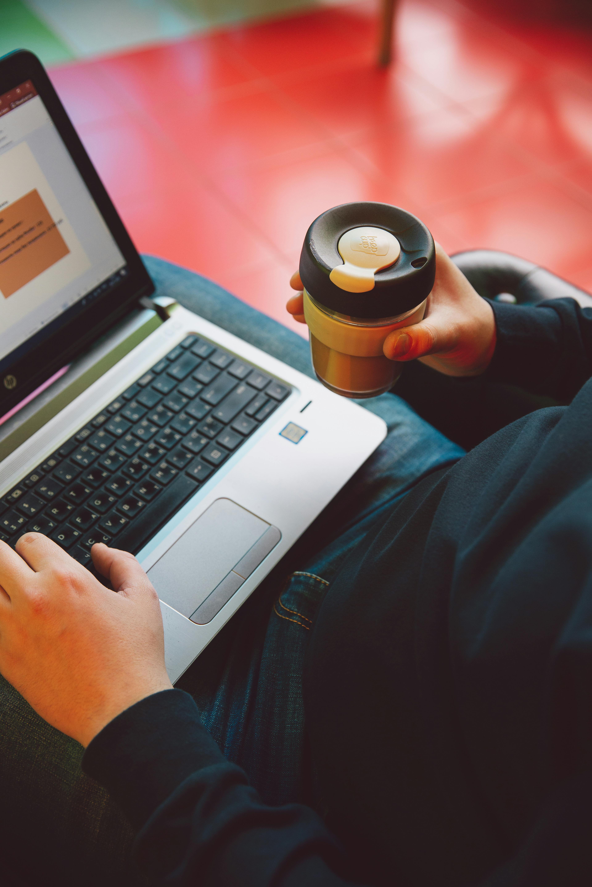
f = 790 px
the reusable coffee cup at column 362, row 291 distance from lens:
19.2in
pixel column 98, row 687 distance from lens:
18.8in
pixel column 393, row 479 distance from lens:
26.5in
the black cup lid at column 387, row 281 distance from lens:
19.1in
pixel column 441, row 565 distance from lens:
17.9in
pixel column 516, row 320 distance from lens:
26.0in
